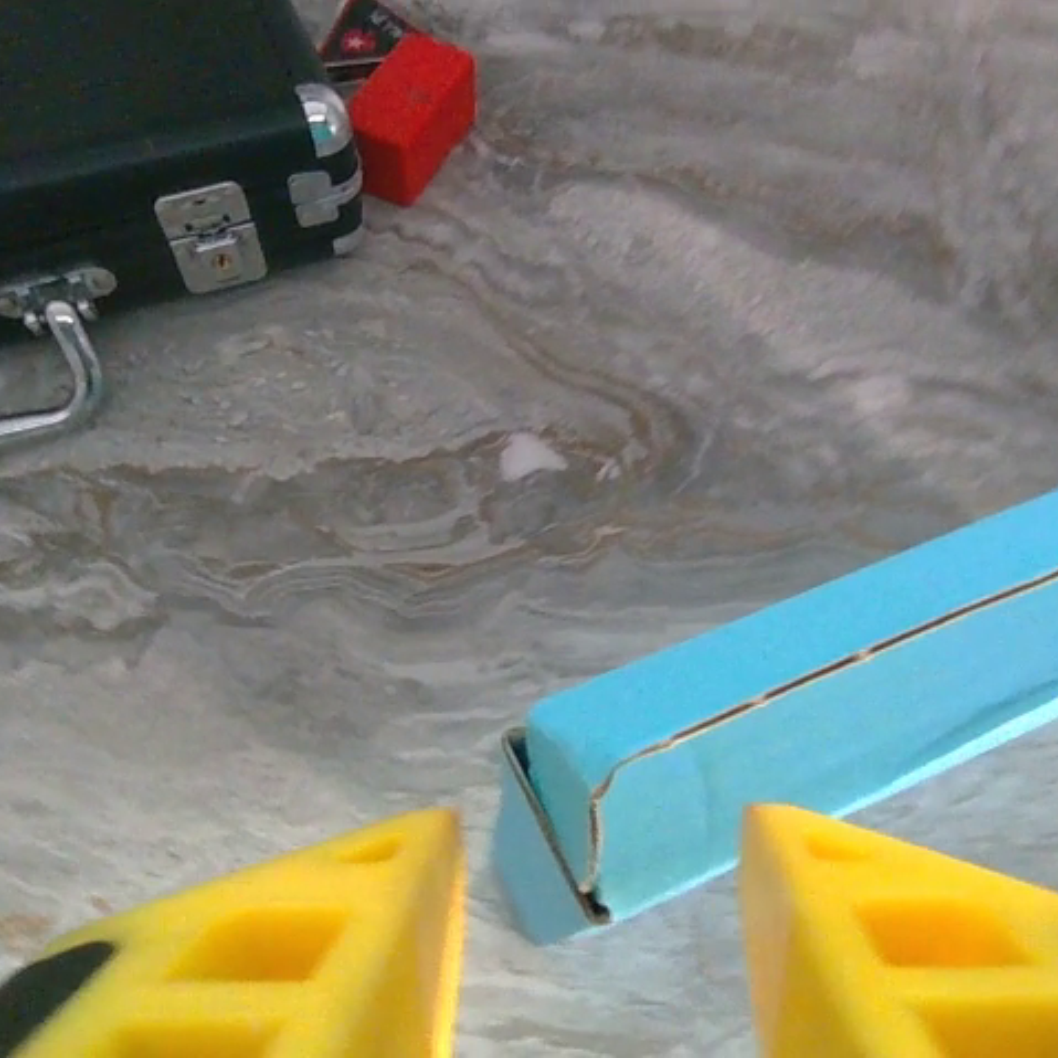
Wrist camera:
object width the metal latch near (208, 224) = 2.7 cm
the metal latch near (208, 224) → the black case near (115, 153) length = 3.1 cm
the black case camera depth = 24.9 cm
